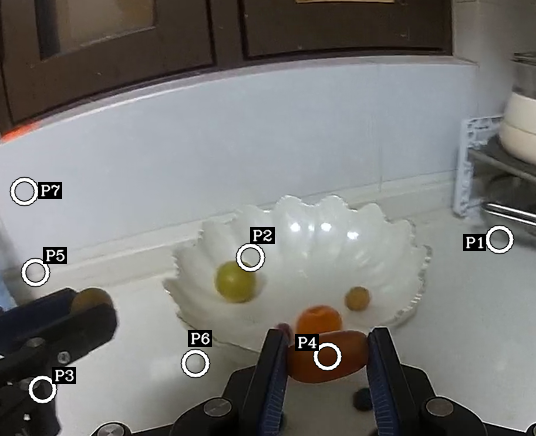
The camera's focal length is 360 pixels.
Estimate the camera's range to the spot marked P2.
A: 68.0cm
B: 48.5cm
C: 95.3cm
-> B: 48.5cm
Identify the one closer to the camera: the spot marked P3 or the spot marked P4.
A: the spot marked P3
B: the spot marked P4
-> A: the spot marked P3
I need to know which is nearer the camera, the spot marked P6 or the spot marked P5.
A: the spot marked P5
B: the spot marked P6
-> B: the spot marked P6
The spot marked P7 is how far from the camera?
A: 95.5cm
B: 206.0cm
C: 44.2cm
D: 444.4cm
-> C: 44.2cm
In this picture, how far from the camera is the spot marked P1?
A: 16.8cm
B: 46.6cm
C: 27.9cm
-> B: 46.6cm
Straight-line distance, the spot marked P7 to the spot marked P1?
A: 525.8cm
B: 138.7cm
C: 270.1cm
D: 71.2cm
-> D: 71.2cm
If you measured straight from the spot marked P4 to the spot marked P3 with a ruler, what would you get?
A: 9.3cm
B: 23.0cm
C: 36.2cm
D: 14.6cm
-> A: 9.3cm
